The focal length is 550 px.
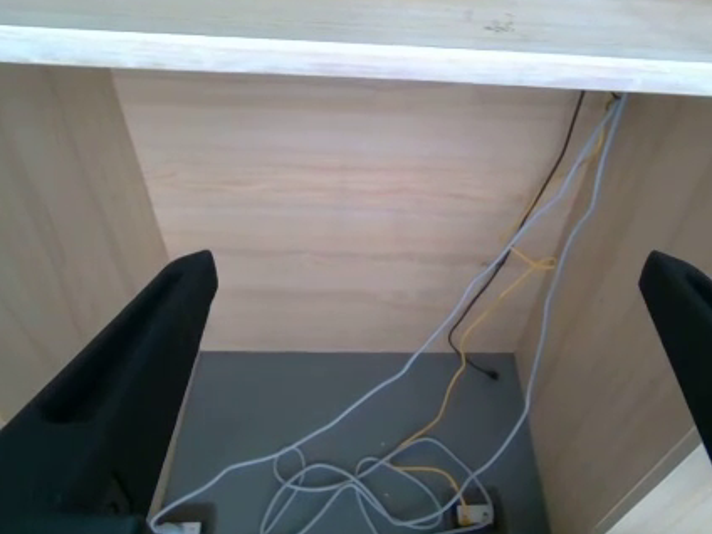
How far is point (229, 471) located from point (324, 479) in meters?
0.195

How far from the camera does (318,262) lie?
111.6cm

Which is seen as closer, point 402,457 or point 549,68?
point 549,68

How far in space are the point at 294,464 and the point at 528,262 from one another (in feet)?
2.071

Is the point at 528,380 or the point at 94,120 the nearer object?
the point at 94,120

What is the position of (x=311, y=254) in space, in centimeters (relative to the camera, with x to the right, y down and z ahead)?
(-8.4, -2.3, 110.1)

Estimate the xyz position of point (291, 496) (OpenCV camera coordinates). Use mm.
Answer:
(-127, 460, 1099)

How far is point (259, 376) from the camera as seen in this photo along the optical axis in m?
1.273

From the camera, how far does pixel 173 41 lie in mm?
224

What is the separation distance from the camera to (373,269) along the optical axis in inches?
44.28

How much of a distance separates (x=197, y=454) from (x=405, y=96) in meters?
0.818

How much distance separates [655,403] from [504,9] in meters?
0.620

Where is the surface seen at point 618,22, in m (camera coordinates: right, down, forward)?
(0.145, -0.134, 0.299)

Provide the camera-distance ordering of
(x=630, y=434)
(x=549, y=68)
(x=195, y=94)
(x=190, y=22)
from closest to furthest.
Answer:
(x=549, y=68) → (x=190, y=22) → (x=630, y=434) → (x=195, y=94)

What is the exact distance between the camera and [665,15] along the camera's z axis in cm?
30.6

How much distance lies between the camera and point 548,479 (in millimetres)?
1079

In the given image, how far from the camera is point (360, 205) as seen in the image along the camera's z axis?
1.011 m

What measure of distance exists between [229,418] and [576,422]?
28.07 inches

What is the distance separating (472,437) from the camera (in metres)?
1.176

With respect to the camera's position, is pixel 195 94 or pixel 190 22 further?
pixel 195 94

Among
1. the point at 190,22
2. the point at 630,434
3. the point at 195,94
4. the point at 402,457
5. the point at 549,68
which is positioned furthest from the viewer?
the point at 402,457

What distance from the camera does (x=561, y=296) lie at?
1.036m

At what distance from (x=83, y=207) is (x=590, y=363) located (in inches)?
31.96
